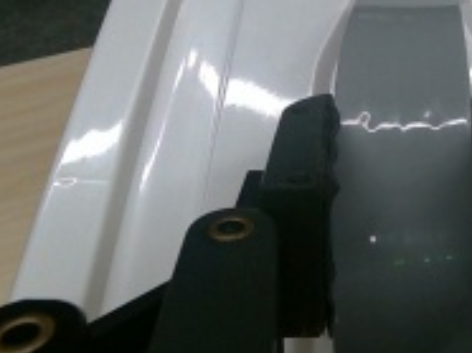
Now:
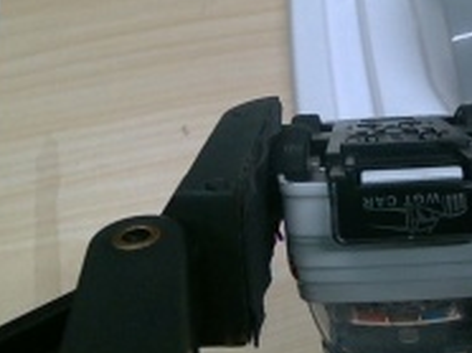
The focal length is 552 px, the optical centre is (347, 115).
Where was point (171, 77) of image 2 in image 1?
out of view
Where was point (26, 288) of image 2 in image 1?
out of view
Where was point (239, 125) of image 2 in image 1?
on the gripper
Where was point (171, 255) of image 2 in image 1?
on the gripper
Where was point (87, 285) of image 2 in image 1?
on the gripper
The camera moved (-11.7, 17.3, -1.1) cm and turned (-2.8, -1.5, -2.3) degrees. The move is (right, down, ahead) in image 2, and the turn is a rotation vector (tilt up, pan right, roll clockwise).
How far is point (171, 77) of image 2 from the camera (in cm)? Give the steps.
Match in image 1: out of view, so can't triangulate
Depth ≈ 26.5 cm
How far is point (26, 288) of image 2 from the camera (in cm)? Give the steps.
Match in image 1: out of view, so can't triangulate
Depth ≈ 21.0 cm
